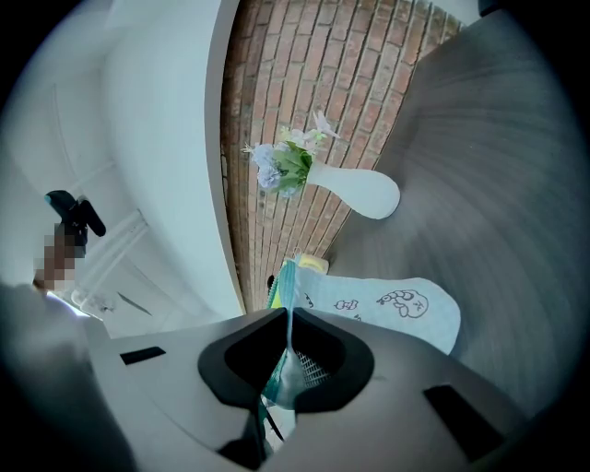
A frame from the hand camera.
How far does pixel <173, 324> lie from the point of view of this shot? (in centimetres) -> Pixel <173, 324> sits about 258.1 cm away.
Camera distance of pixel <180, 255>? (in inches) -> Close to 55.8 in.
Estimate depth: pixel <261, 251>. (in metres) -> Depth: 1.033 m.
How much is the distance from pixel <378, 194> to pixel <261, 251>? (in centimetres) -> The distance is about 90.1 cm.
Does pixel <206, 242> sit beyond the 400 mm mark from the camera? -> Yes
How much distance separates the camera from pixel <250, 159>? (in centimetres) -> Approximately 59.6 cm.
